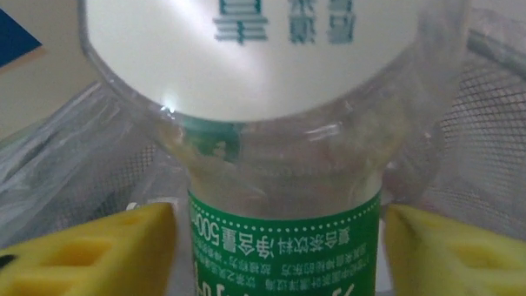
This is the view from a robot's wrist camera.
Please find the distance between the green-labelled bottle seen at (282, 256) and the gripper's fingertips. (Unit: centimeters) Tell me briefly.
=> 2.3 centimetres away.
